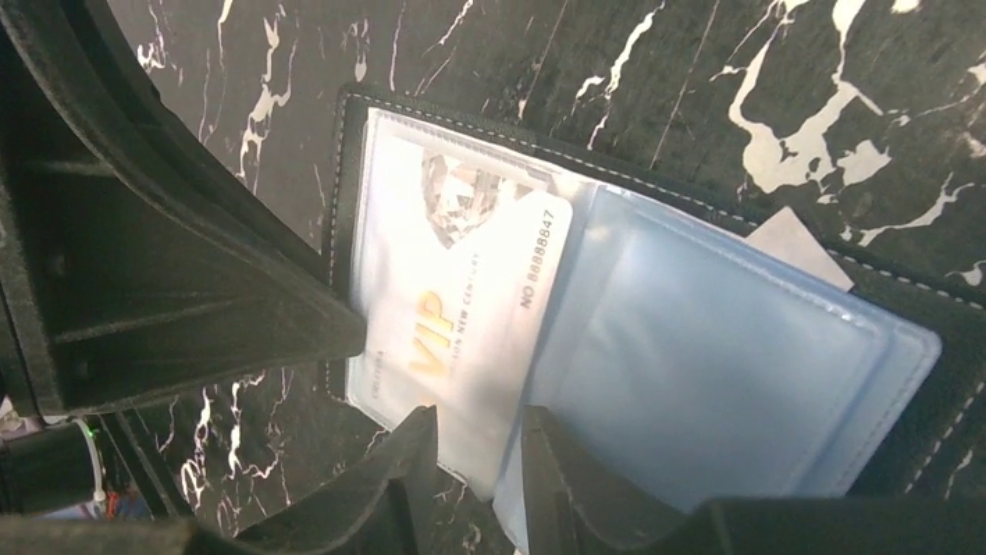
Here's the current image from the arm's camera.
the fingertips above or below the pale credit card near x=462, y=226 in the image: below
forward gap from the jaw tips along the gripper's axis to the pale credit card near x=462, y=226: 1.7 inches
